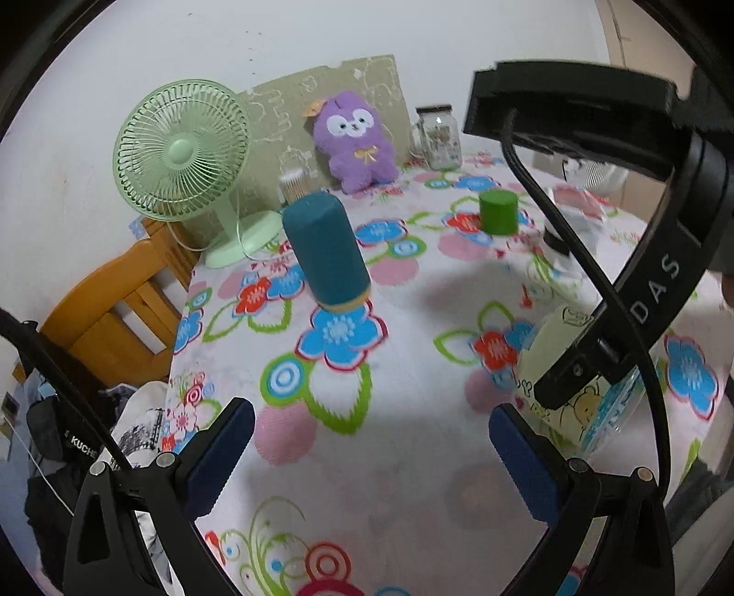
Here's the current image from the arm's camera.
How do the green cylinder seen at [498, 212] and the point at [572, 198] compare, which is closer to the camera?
point at [572, 198]
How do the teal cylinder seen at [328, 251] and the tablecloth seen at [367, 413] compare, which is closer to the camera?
tablecloth
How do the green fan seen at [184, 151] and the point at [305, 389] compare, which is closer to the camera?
point at [305, 389]
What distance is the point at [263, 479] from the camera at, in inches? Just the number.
6.8
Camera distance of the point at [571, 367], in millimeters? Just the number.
100
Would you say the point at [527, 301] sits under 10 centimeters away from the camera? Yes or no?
No.
